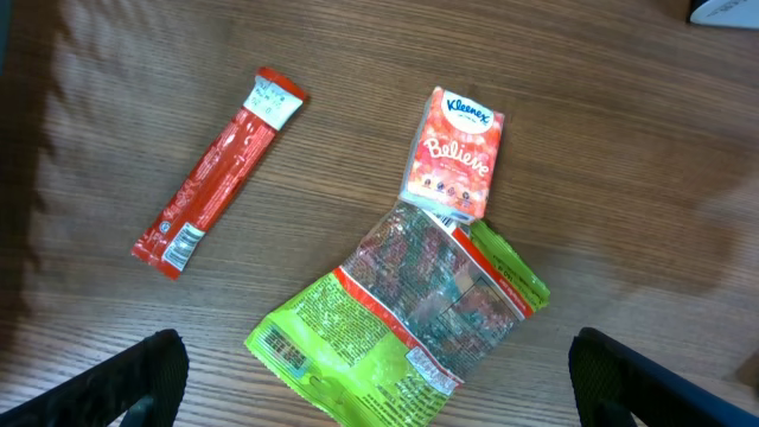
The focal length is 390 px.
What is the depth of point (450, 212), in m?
0.240
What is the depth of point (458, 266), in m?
0.258
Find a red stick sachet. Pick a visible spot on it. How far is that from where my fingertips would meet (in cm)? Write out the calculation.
Where the fingertips would meet: pixel (376, 350), depth ≈ 9.5 cm
Red stick sachet: pixel (167, 243), depth ≈ 25.1 cm
Ahead = object depth - fingertip depth = 25.1 - 9.5 = 15.6 cm
Right of the fingertips ≈ -13.8 cm
Down from the fingertips ≈ -1.4 cm
Straight-line distance = √(ahead² + right² + down²) = √(15.6² + (-13.8)² + (-1.4)²) = 20.9 cm
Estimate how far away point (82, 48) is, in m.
0.239
